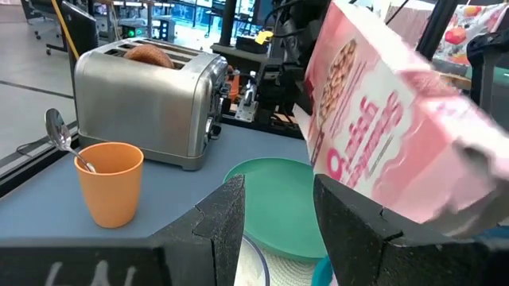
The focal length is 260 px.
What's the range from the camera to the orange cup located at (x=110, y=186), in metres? The z-distance from the camera to the orange cup located at (x=110, y=186) is 0.317 m.
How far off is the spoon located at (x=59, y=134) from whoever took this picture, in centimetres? Measured from the camera, the spoon located at (x=59, y=134) is 29.9 cm away.
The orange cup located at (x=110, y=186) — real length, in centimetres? The span of the orange cup located at (x=110, y=186) along its longest direction is 11.6 cm.
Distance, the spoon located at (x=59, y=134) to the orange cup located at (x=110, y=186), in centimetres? The straight-line distance between the spoon located at (x=59, y=134) and the orange cup located at (x=110, y=186) is 8.3 cm.
